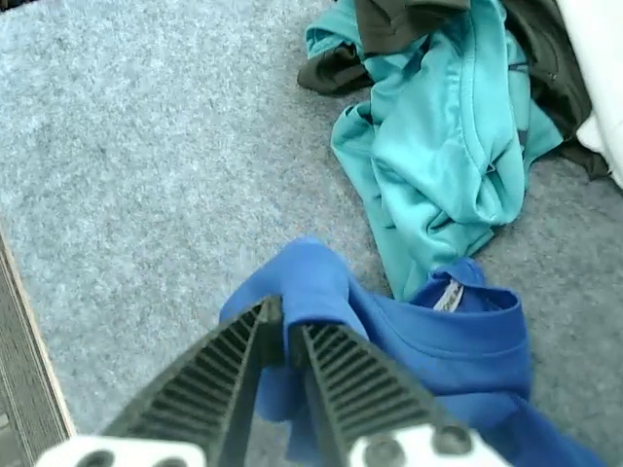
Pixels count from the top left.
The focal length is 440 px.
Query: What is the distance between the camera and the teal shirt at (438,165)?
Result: Somewhere near 25.6 centimetres.
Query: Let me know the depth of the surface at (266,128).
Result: It's roughly 31.0 centimetres from the lens.
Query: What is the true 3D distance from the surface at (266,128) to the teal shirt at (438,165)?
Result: Around 12.3 centimetres, point to point.
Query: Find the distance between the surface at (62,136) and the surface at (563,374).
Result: Somewhere around 35.4 centimetres.
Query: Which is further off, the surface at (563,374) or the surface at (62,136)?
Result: The surface at (62,136) is the more distant one.
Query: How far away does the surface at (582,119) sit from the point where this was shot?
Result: Maybe 27.5 centimetres.
